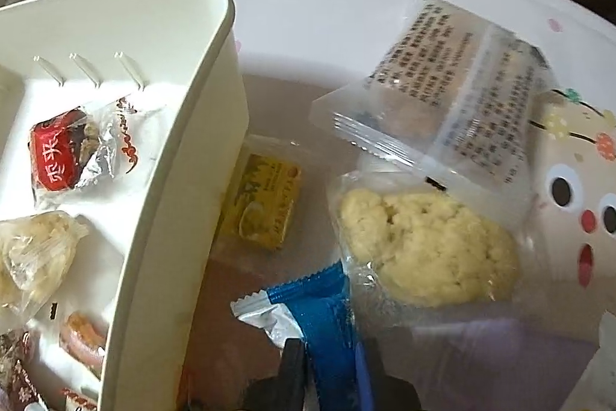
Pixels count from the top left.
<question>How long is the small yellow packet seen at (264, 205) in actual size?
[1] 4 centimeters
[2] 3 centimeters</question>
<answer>[1]</answer>
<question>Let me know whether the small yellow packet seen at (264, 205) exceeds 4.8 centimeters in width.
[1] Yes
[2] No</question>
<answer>[2]</answer>
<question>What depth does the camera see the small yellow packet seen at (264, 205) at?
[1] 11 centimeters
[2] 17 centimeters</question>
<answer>[2]</answer>
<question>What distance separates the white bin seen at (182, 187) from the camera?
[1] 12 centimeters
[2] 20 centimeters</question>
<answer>[1]</answer>
